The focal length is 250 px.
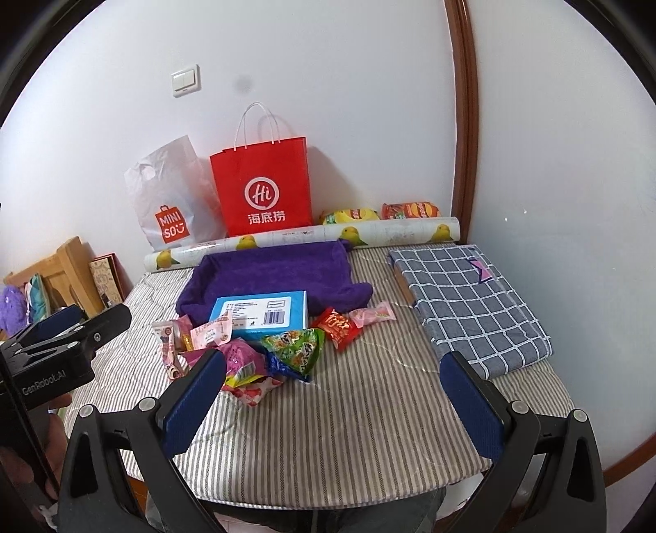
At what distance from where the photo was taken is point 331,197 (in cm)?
72.0

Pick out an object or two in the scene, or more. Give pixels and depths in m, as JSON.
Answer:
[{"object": "folded checked cloth", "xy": [468, 299], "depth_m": 0.419}, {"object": "blue box", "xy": [260, 313], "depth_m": 0.368}, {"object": "purple cloth", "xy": [270, 274], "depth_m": 0.555}, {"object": "red packet", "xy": [336, 326], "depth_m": 0.392}]

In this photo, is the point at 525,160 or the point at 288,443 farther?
the point at 525,160

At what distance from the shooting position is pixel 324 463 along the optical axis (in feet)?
0.79

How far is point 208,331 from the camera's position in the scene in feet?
1.06

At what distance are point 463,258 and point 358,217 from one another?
305mm

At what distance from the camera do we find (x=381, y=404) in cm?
30.0

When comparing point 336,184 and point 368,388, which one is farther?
point 336,184

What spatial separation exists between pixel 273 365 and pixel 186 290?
0.936ft

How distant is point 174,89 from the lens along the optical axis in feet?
1.51

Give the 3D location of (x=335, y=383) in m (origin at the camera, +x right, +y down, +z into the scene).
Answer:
(0.003, 0.144, 0.331)

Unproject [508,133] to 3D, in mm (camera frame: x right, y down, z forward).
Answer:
(444, -369, 445)

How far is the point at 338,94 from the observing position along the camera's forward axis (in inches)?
21.66

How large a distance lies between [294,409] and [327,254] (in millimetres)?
365

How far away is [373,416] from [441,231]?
19.55 inches

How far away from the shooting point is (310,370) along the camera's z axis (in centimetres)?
35.0

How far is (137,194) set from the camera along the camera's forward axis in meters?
0.49
